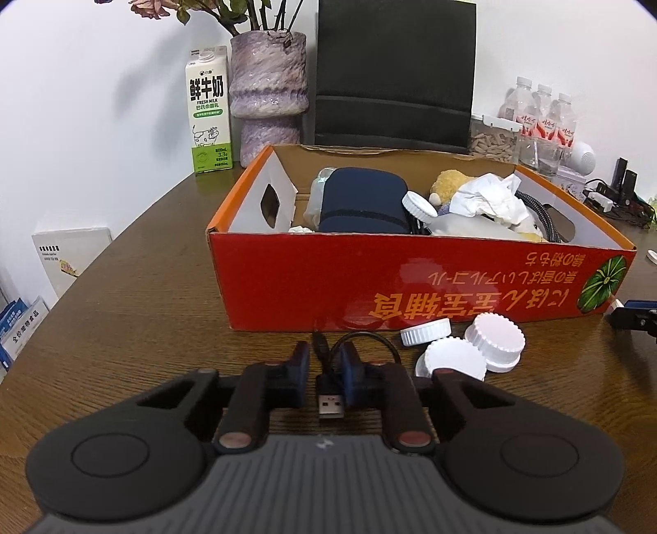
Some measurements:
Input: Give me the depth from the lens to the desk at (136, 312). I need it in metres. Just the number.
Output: 0.201
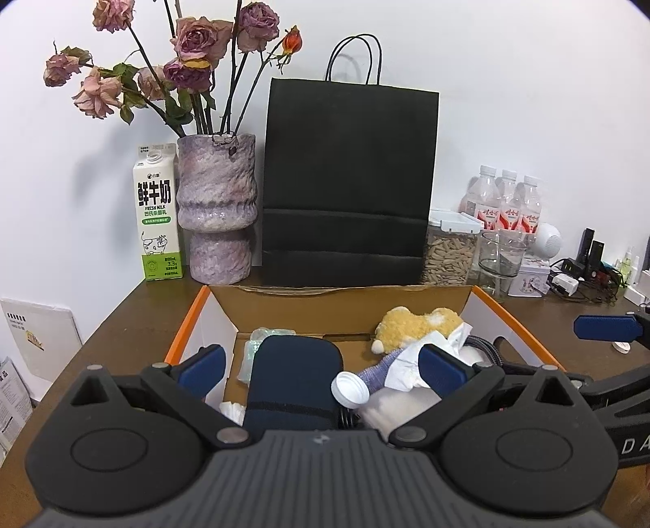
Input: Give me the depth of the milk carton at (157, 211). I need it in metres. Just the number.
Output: 0.441
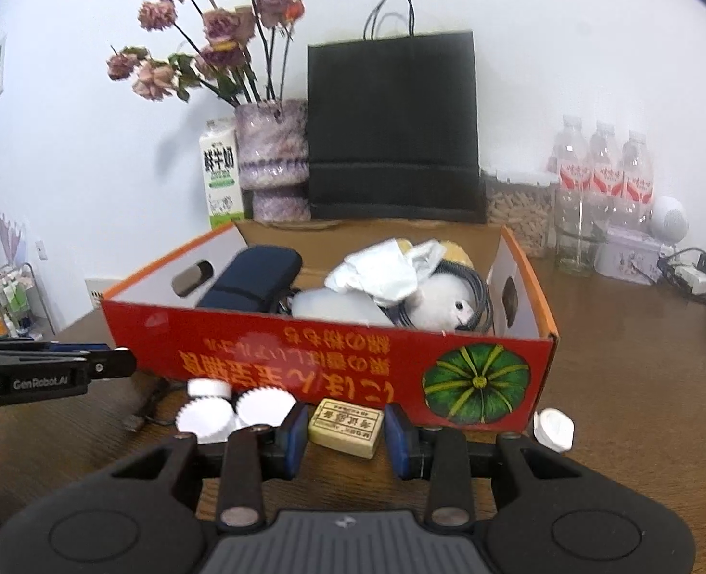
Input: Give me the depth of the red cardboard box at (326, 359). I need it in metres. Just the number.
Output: 0.197
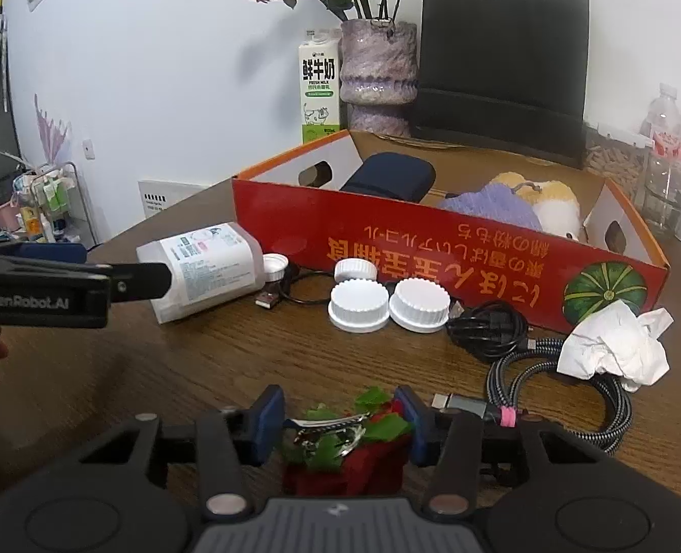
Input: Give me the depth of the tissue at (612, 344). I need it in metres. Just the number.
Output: 0.169
